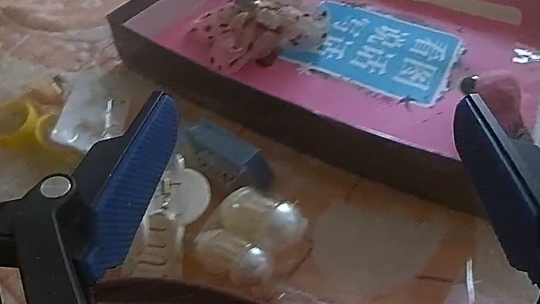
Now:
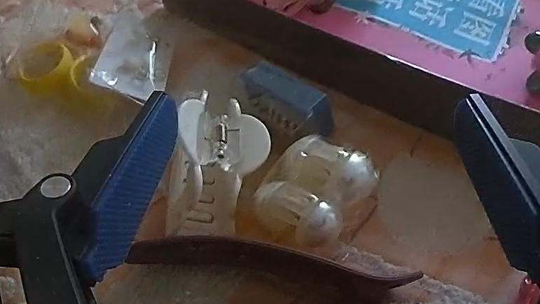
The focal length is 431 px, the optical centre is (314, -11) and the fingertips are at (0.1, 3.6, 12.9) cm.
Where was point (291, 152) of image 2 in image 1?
[226, 203]
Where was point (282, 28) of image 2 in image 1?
[225, 85]
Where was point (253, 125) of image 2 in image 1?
[194, 179]
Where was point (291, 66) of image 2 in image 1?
[235, 119]
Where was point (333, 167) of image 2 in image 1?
[262, 217]
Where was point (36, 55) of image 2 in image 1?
[5, 114]
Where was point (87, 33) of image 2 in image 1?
[50, 91]
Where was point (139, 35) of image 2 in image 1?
[96, 94]
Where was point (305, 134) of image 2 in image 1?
[240, 186]
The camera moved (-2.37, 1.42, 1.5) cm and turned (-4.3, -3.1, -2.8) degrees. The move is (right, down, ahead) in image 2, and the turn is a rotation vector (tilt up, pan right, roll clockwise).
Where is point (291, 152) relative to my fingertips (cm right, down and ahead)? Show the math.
Match in image 1: (226, 203)
Lens distortion: too large to triangulate
Estimated depth ≈ 16.0 cm
Right of the camera ≈ -0.9 cm
Down from the camera ≈ 6.4 cm
Offset = (right, down, depth) - fingertips = (-0.9, 6.4, 16.0) - (0.1, 3.6, 12.9) = (-1.0, 2.8, 3.1) cm
Between the fingers? no
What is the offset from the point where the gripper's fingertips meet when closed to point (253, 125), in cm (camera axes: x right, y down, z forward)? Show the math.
Match in image 1: (194, 179)
Lens distortion: too large to triangulate
Estimated depth ≈ 17.3 cm
Right of the camera ≈ -2.6 cm
Down from the camera ≈ 5.7 cm
Offset = (right, down, depth) - fingertips = (-2.6, 5.7, 17.3) - (0.1, 3.6, 12.9) = (-2.7, 2.1, 4.4) cm
Between the fingers? no
